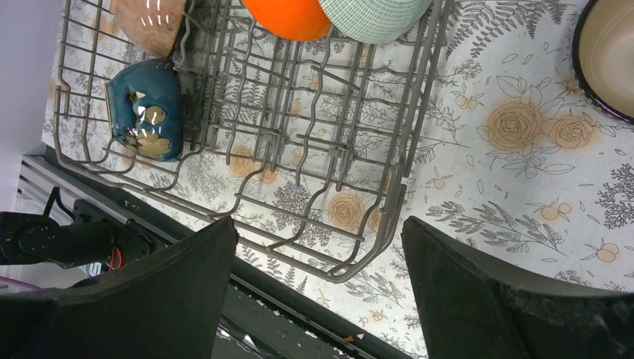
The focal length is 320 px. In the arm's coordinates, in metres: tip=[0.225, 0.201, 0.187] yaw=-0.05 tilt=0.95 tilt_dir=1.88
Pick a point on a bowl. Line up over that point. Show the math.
Bowl: pixel (602, 56)
Spot straight below the gripper: (404, 200)
Error right in the image ~ 0.148 m
Error up in the image ~ 0.110 m
Image right, in the arm's axes = (cos(yaw), sin(yaw)) = (cos(-0.05), sin(-0.05)) = (0.999, -0.050)
Image up, in the arm's axes = (-sin(yaw), cos(yaw)) = (0.050, 0.999)
Move = error right * image right + error up * image up = 0.148 * (0.999, -0.050) + 0.110 * (0.050, 0.999) = (0.153, 0.102) m
New position = tip + move = (0.225, 0.201) + (0.153, 0.102) = (0.378, 0.303) m
Length of the move = sqrt(0.153**2 + 0.102**2) = 0.184 m
Lined up to begin with (within 0.02 m)? 0.184 >= 0.02, so no
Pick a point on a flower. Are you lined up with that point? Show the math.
Flower: pixel (514, 123)
Spot straight below the gripper: (404, 200)
Error right in the image ~ 0.092 m
Error up in the image ~ 0.068 m
Image right, in the arm's axes = (cos(yaw), sin(yaw)) = (cos(-0.05), sin(-0.05)) = (0.999, -0.050)
Image up, in the arm's axes = (-sin(yaw), cos(yaw)) = (0.050, 0.999)
Move = error right * image right + error up * image up = 0.092 * (0.999, -0.050) + 0.068 * (0.050, 0.999) = (0.095, 0.063) m
New position = tip + move = (0.225, 0.201) + (0.095, 0.063) = (0.320, 0.264) m
Length of the move = sqrt(0.095**2 + 0.063**2) = 0.114 m
Lined up (within 0.02 m)? 0.114 >= 0.02, so no
